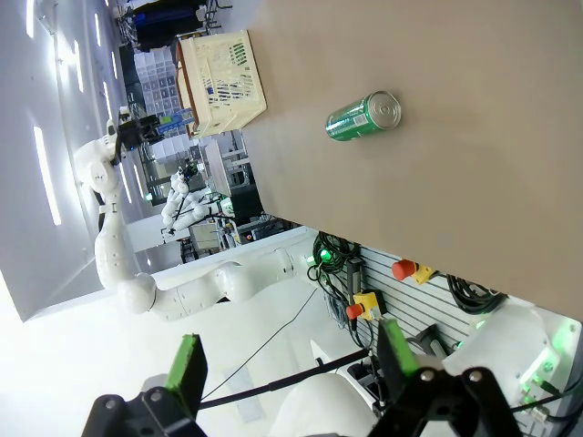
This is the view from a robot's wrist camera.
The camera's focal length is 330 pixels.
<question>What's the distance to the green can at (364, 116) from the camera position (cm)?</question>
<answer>40.1 cm</answer>
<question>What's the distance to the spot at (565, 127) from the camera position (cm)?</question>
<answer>20.0 cm</answer>
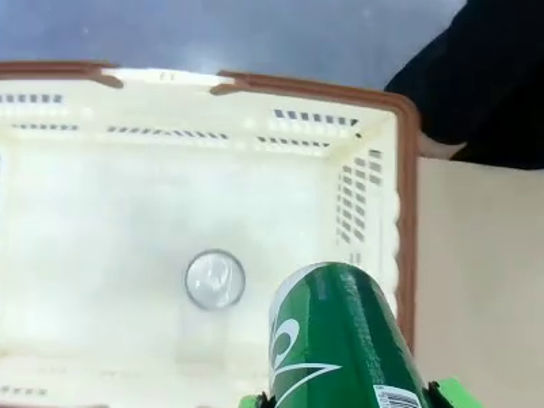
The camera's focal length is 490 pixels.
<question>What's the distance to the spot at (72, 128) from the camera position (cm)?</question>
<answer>46.8 cm</answer>
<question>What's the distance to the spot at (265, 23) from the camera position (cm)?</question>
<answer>149.6 cm</answer>
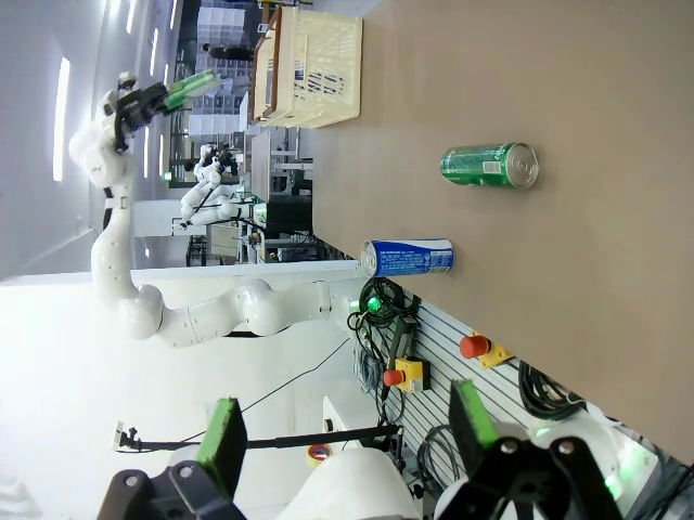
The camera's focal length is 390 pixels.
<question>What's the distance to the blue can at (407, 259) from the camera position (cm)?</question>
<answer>54.4 cm</answer>
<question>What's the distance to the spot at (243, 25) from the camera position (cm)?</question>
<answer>500.8 cm</answer>
